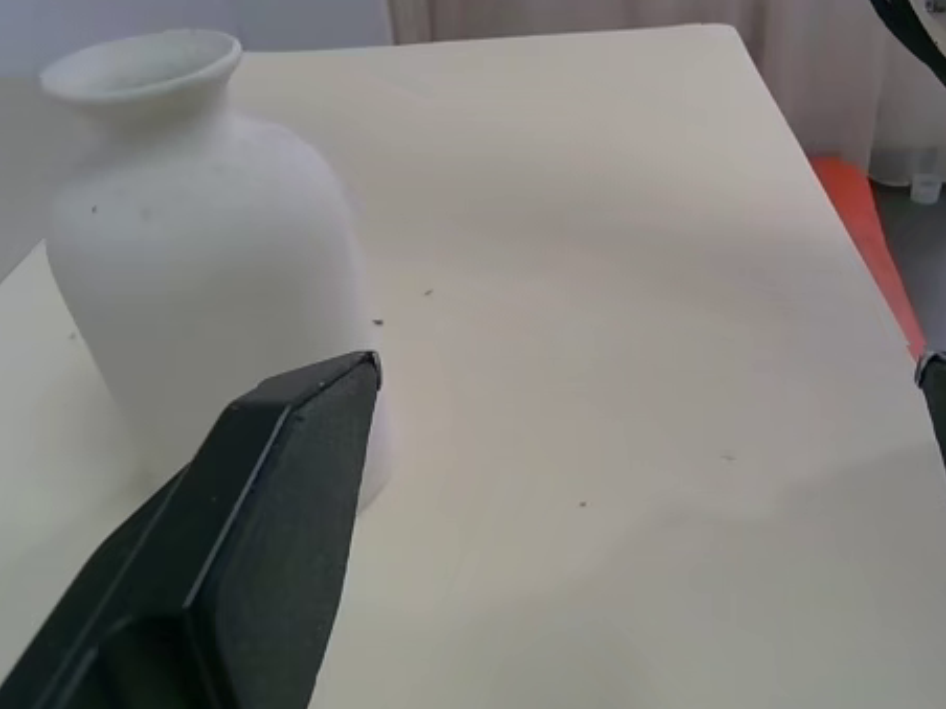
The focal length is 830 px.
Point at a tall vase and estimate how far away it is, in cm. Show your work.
Position in the image: (201, 249)
Edges: (62, 294), (322, 159)
Size in pixels = sqrt((322 - 62)^2 + (294 - 159)^2) = 293 px
Real size ≈ 7.4 cm
Depth = focal length * real size / size in pixels = 830 * 7.4 / 293 = 21.0 cm
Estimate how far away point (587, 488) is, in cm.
26.8
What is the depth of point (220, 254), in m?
0.207
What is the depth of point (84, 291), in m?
0.199
